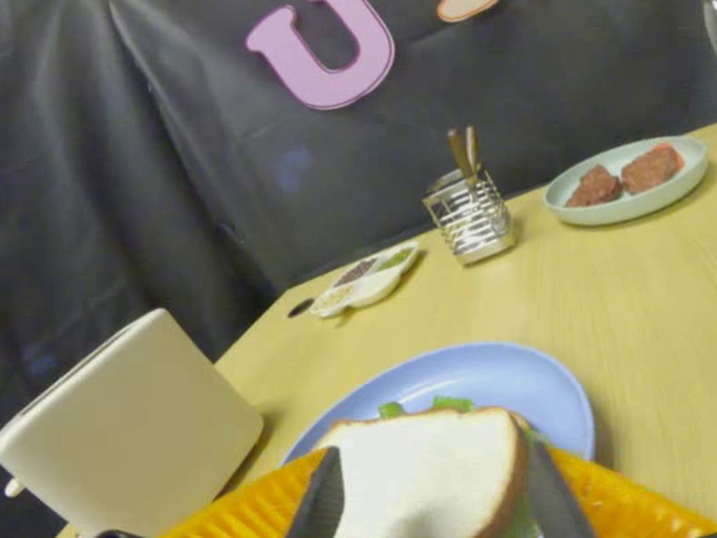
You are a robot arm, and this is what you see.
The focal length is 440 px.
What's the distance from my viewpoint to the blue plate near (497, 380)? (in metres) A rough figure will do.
Maybe 0.28 m.
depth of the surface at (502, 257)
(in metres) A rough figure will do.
The depth is 0.51 m.
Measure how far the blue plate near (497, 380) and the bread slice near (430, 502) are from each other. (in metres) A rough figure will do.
That's roughly 0.13 m.
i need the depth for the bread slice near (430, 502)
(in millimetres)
168 mm, roughly.
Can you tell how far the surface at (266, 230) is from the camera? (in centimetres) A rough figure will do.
I'd say 114 cm.
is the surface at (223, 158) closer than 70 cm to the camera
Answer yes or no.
no
